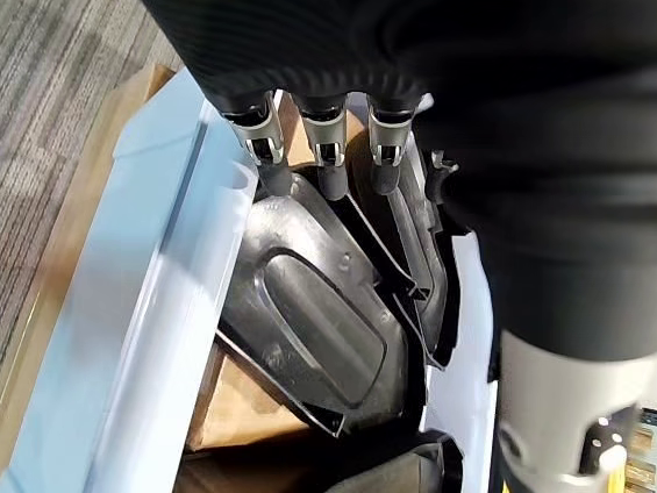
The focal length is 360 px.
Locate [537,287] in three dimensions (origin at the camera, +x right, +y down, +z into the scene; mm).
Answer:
(35, 7, 58)

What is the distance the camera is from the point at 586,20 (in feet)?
0.134

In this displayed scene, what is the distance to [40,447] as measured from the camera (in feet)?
0.859

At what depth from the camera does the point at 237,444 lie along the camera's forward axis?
0.251 metres

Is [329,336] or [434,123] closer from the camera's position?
[434,123]

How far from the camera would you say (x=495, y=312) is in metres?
0.069

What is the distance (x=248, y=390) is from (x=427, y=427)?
11.27 inches

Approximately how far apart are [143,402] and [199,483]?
14.1cm

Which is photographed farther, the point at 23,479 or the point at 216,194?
the point at 23,479

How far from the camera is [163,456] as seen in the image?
128 mm

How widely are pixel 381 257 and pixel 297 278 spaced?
81 millimetres

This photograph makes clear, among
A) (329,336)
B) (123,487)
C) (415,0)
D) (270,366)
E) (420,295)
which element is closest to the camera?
(415,0)

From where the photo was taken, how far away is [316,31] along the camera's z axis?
0.066m

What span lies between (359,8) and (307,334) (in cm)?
25.8

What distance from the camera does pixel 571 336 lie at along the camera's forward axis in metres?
0.057

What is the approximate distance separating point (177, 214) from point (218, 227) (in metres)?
0.017

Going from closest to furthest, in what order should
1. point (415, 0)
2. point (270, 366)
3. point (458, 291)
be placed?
point (415, 0) → point (270, 366) → point (458, 291)

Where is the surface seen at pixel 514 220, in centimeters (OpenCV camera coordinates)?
(2.9, -0.4, 5.6)

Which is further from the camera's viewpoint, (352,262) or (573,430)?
(352,262)

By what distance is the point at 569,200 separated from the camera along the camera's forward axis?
50 mm

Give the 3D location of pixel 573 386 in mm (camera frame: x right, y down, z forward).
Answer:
(43, 25, 60)

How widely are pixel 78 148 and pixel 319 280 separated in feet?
1.787

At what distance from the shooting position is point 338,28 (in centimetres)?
6.3
